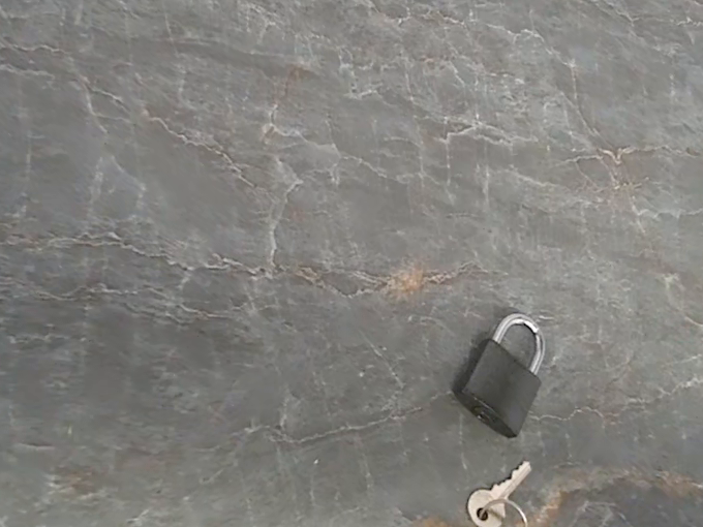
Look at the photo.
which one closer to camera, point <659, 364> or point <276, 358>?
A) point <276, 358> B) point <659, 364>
A

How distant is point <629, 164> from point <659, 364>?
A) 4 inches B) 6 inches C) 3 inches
A

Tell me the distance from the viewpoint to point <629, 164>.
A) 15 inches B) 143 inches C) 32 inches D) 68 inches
A

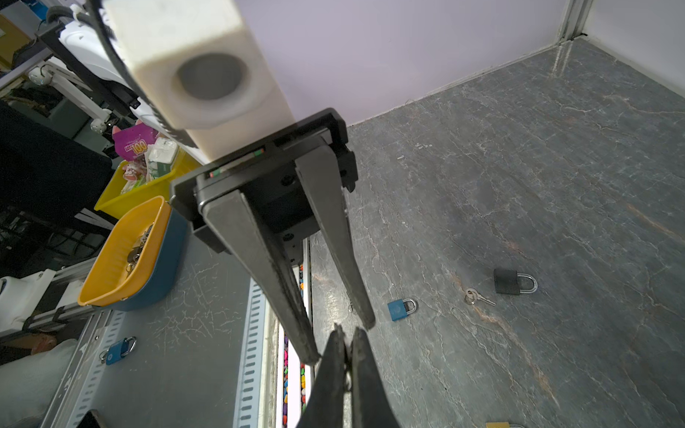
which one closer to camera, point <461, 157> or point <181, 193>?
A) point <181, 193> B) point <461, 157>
A

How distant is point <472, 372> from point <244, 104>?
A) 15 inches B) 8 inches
A

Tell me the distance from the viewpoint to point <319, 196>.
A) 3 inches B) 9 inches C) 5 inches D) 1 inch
C

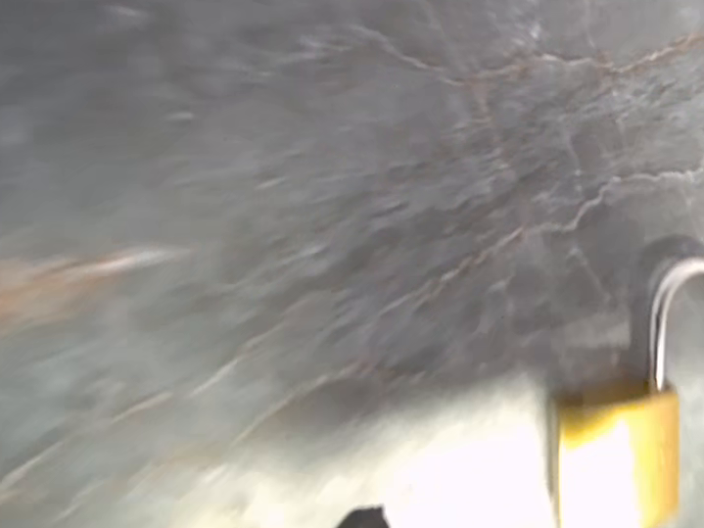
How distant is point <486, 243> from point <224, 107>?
2 inches

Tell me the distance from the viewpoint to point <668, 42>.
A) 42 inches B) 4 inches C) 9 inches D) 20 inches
B

